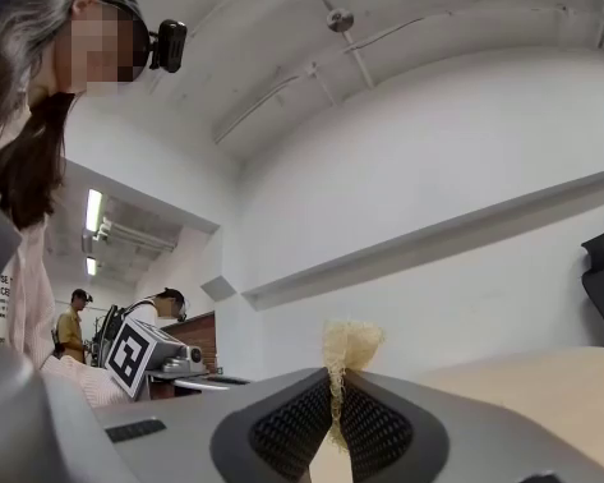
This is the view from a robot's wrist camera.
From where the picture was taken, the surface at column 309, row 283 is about 130 centimeters away.
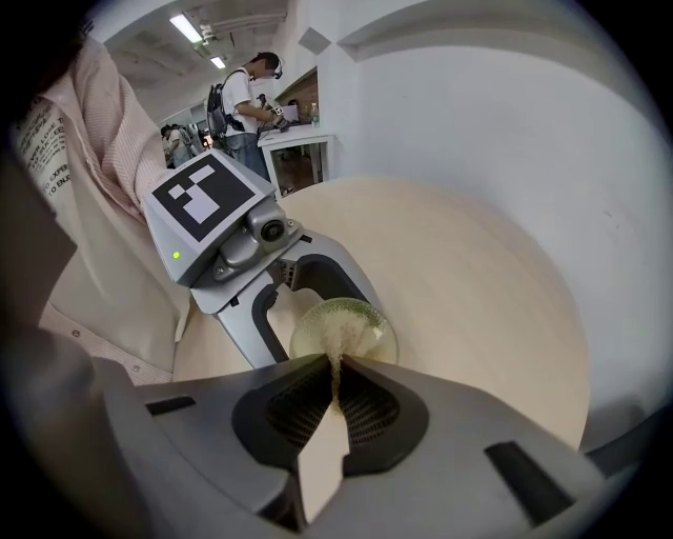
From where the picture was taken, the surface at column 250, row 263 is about 11 centimeters away.
